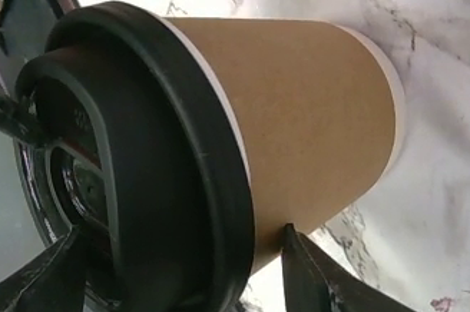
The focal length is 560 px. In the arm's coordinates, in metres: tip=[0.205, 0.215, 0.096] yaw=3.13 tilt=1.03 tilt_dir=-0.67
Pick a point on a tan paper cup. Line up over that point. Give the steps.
Tan paper cup: pixel (314, 98)
Going straight down, the gripper lands at: (185, 246)
Gap right in the picture ~ 0.012 m
Gap up in the picture ~ 0.037 m
Picture right, in the arm's axes = (cos(yaw), sin(yaw)) = (cos(3.13), sin(3.13)) = (-1.000, 0.012)
Picture up, in the arm's axes = (-sin(yaw), cos(yaw)) = (-0.012, -1.000)
Move = gap right * picture right + gap up * picture up = 0.012 * (-1.000, 0.012) + 0.037 * (-0.012, -1.000) = (-0.012, -0.037) m
Goal = tip + move = (0.205, 0.215) + (-0.012, -0.037) = (0.193, 0.178) m
Length of the move = sqrt((-0.012)**2 + (-0.037)**2) = 0.039 m
Lined up already (within 0.02 m)? 0.039 >= 0.02, so no
